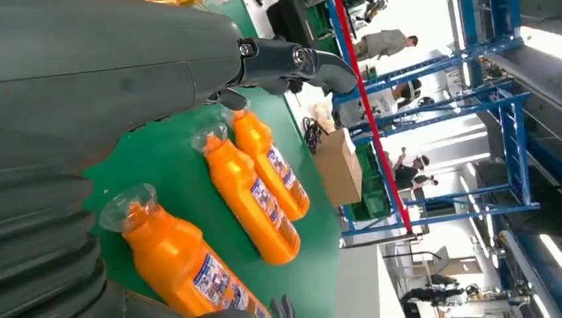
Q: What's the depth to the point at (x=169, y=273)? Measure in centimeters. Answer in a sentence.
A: The distance between the lens and the point at (x=169, y=273) is 27.0 cm.
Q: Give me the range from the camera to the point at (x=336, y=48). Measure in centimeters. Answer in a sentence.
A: The camera sees the point at (x=336, y=48) at a depth of 202.9 cm.
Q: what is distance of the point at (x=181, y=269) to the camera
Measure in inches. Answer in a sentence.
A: The depth of the point at (x=181, y=269) is 10.8 in.
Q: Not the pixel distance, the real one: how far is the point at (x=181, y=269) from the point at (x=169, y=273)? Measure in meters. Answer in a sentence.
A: The 3D distance between the point at (x=181, y=269) and the point at (x=169, y=273) comes to 0.011 m.
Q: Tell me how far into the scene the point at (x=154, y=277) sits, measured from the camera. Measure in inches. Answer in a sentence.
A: Relative to the camera, the point at (x=154, y=277) sits at a depth of 10.7 in.
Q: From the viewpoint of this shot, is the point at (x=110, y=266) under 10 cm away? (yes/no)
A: No
